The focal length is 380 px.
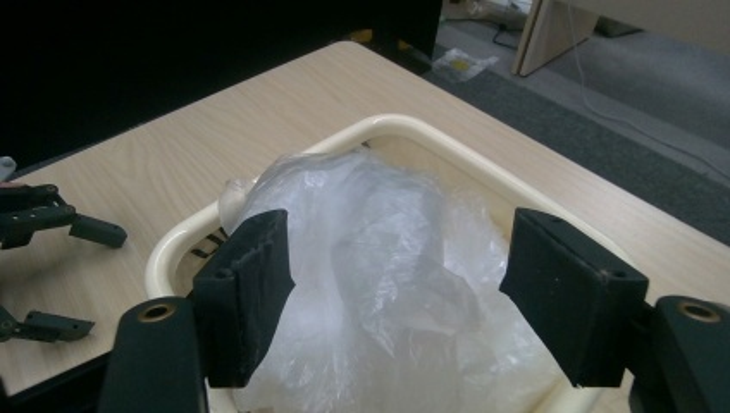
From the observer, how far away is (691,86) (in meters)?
1.530

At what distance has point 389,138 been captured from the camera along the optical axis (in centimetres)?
21.8

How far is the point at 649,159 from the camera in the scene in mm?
1274

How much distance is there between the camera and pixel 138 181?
0.391 m

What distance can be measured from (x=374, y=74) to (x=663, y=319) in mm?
490

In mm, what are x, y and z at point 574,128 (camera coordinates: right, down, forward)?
(781, -293, 1387)

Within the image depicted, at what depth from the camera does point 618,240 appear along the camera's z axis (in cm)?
32.7

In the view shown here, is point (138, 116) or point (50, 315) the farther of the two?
point (138, 116)

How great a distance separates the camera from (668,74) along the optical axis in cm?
158.8

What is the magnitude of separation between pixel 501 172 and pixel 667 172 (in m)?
1.409

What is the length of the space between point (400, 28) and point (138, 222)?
1411mm

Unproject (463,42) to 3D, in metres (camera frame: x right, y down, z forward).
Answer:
(0.481, -0.796, 1.802)

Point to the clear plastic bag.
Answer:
(388,250)

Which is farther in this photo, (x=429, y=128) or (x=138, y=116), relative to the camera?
(x=138, y=116)

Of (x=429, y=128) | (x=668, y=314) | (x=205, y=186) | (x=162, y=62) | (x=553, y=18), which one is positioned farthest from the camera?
(x=553, y=18)

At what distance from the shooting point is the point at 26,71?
0.836 metres

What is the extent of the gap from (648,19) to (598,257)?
5.071 ft

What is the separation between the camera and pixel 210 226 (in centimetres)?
17.5
